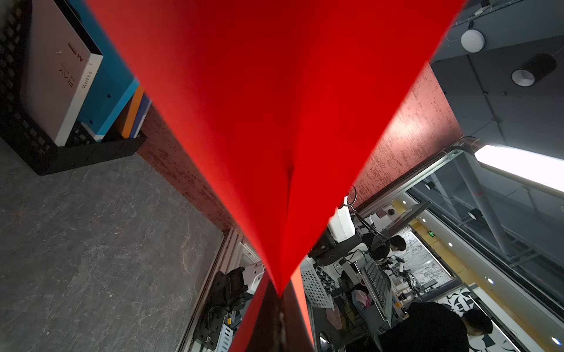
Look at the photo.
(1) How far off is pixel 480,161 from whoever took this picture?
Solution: Approximately 595 mm
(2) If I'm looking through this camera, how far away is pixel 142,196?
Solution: Approximately 618 mm
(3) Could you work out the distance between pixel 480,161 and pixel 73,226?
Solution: Approximately 1083 mm
